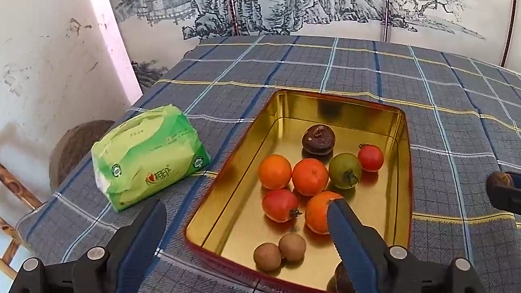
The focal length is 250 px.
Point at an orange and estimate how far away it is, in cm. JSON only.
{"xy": [310, 173], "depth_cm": 24.2}
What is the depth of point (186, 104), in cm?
43.8
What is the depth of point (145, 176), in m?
0.260
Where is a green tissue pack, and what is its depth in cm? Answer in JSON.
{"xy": [144, 155], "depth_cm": 26.4}
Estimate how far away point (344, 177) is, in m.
0.237
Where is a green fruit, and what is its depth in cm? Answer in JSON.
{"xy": [344, 166], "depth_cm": 23.9}
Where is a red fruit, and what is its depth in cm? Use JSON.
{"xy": [280, 204], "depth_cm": 22.5}
